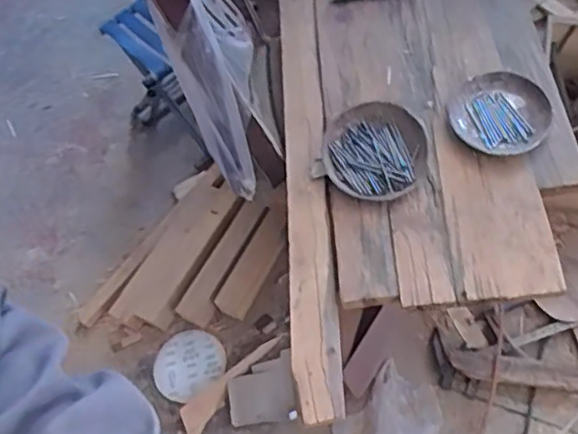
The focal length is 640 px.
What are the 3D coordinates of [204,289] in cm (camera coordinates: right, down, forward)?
(-19.4, 17.0, 154.7)

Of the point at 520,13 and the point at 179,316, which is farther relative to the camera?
the point at 179,316

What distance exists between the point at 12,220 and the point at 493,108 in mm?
1354

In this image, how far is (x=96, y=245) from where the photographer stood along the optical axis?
173.4cm

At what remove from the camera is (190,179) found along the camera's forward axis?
171.5 centimetres

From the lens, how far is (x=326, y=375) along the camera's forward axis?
103.0 centimetres

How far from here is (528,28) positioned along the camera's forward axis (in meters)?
1.26

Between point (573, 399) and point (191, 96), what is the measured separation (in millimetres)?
1003

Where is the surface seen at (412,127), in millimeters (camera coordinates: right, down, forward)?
(233, -170, 1181)

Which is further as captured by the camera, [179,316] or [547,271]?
[179,316]

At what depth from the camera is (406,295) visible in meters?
1.07

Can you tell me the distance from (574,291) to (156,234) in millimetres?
1035

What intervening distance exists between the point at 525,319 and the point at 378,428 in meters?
0.43

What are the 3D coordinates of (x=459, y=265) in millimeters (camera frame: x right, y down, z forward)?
(292, 84, 1066)

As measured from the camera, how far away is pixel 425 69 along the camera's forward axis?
49.68 inches

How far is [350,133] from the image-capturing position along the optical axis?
1.19 m

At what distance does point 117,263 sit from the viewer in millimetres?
1683

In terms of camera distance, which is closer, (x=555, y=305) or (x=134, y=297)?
(x=555, y=305)

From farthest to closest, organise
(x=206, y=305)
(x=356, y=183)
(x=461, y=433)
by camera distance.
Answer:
(x=206, y=305) → (x=461, y=433) → (x=356, y=183)

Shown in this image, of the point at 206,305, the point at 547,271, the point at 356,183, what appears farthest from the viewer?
the point at 206,305

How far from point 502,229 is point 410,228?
0.17 metres

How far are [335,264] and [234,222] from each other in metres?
0.47

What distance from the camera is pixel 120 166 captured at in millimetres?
1806
